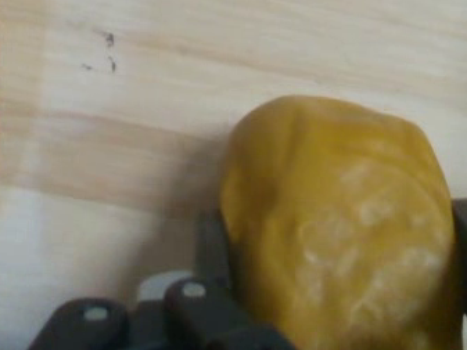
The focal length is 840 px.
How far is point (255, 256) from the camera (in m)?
0.164
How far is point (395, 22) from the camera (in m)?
0.248
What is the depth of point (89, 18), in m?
0.240
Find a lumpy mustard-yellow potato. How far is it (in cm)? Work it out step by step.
Location: (342, 235)
Endpoints: (230, 248), (453, 229)
Apparent size = sqrt((453 - 230)^2 + (248 - 229)^2) = 224 px
Physical size: about 4.4 cm
Depth = focal length * physical size / apparent size = 840 * 4.4 / 224 = 16.5 cm
